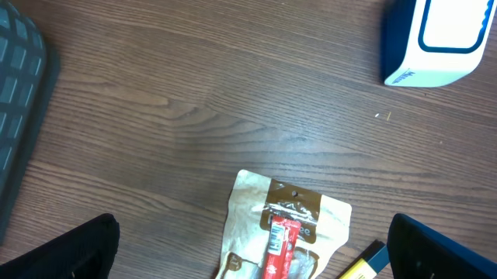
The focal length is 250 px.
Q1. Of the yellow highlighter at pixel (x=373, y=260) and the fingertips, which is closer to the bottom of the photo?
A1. The yellow highlighter at pixel (x=373, y=260).

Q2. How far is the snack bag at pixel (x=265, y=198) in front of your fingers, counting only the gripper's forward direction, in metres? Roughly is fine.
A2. 0.18 metres.

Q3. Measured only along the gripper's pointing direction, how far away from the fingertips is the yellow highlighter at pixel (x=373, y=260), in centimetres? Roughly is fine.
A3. 15 centimetres.

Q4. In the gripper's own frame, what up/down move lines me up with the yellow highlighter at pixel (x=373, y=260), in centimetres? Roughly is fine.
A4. Down 20 centimetres.

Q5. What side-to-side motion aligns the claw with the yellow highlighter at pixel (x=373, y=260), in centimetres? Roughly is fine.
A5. Right 16 centimetres.

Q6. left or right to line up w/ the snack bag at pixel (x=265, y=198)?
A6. Right.

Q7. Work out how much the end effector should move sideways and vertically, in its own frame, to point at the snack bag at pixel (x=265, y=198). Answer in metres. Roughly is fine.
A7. Right 0.02 metres and down 0.13 metres.

